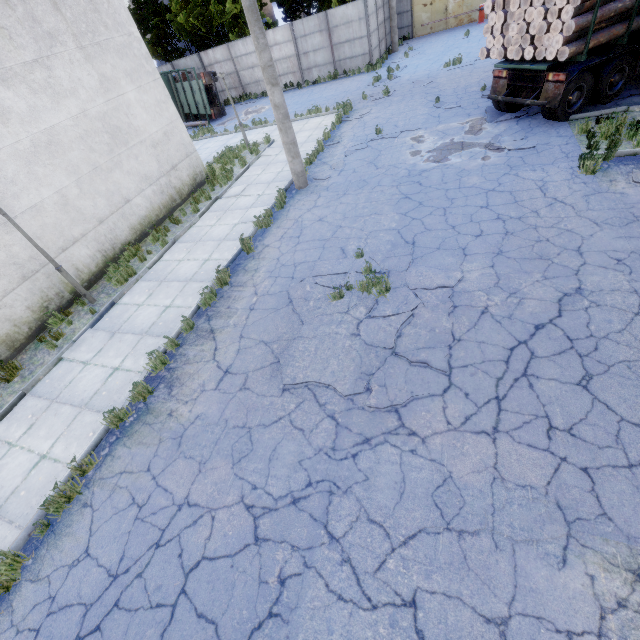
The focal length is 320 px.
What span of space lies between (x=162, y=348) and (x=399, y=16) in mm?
34895

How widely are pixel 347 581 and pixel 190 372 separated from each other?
460cm

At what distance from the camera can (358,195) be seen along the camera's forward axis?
10.2 metres

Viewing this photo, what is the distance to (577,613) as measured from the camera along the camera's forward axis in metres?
3.09

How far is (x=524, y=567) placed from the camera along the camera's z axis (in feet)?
11.2

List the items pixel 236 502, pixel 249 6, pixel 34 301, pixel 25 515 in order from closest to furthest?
1. pixel 236 502
2. pixel 25 515
3. pixel 249 6
4. pixel 34 301

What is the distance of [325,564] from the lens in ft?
12.6

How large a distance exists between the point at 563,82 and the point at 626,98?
297 centimetres

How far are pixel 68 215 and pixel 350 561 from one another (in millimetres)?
11471

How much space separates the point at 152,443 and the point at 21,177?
27.2 feet

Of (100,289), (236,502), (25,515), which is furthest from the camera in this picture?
(100,289)

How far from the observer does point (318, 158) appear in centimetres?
1336

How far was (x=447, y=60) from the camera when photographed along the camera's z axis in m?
19.5

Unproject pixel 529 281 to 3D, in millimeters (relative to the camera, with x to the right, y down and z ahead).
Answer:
(3974, -730, 6070)

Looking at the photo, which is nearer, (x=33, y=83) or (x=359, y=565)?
(x=359, y=565)

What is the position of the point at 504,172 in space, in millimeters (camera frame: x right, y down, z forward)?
(5185, -4145, 8992)

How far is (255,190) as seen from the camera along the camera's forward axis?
12547mm

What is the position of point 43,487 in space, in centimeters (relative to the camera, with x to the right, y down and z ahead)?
(-480, 291, 556)

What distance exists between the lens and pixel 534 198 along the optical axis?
7.82 meters

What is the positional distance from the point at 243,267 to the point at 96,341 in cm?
415

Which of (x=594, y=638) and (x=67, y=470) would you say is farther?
(x=67, y=470)

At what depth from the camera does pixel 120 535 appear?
467cm

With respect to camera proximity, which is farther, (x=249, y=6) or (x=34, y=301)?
(x=34, y=301)
